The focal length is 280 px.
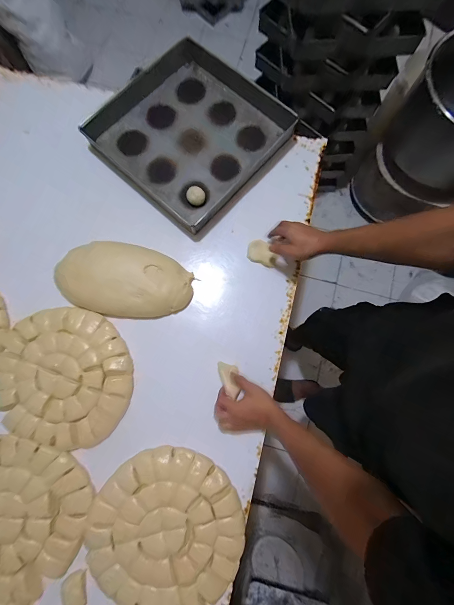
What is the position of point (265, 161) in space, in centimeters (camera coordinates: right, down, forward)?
(10.8, -39.4, 76.7)

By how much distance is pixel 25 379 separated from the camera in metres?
0.628

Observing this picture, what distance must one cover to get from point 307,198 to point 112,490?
0.834 m

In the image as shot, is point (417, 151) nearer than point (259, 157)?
No

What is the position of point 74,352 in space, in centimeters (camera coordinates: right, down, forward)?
(-35.2, 11.6, 63.6)

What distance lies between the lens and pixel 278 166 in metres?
0.770

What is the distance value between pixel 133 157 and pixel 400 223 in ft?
2.219

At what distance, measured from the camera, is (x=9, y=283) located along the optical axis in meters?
0.727

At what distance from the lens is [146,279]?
644mm

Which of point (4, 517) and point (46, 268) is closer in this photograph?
point (4, 517)

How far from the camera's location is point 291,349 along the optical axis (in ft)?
4.655

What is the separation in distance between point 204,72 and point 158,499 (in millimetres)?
1115

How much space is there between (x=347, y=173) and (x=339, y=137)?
24.9 centimetres

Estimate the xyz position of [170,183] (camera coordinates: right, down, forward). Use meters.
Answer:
(-0.151, -0.323, 0.742)

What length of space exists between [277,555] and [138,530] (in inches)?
37.57

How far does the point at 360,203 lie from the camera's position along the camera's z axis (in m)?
1.470

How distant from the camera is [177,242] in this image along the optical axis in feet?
2.420

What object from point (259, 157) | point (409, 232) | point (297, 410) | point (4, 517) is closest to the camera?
point (409, 232)

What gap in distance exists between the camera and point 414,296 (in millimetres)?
1394

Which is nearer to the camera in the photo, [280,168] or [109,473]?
[109,473]

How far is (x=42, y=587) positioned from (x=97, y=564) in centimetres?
11.6

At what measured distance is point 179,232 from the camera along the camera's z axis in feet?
2.378

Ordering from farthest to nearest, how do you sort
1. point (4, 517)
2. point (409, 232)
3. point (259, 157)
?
point (259, 157)
point (4, 517)
point (409, 232)
